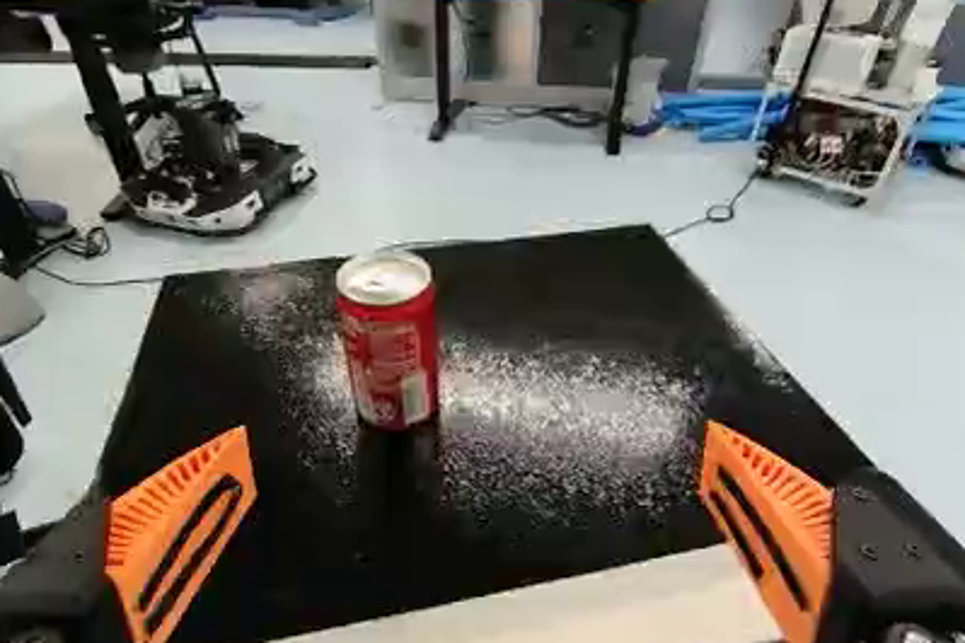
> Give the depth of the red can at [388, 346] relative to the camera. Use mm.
I'd say 331 mm.
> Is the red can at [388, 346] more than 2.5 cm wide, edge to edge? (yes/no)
yes
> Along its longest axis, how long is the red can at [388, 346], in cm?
I'd put the red can at [388, 346] at 11.5 cm.
